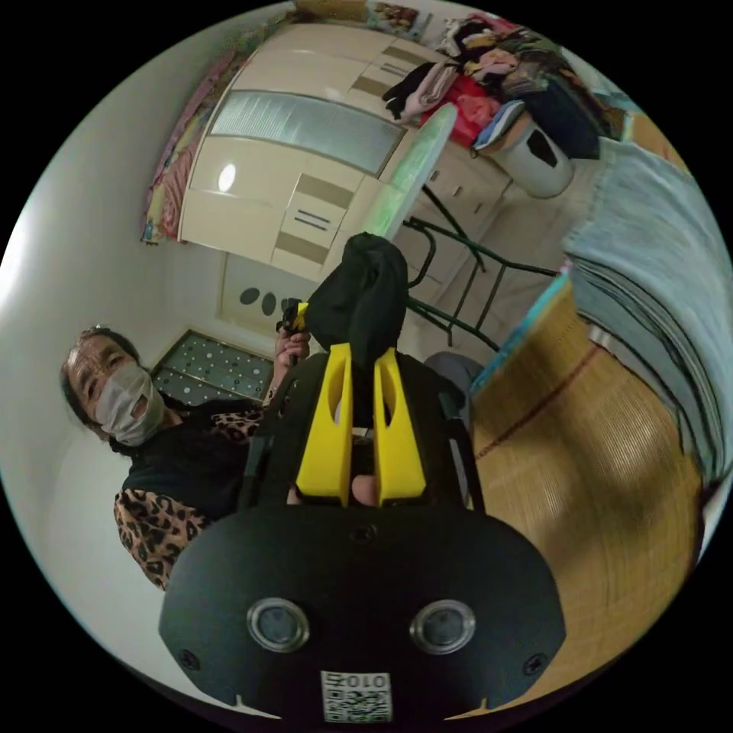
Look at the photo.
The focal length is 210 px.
So how far away from us is the point at <402, 232> in this picture? In m, please.
1.30
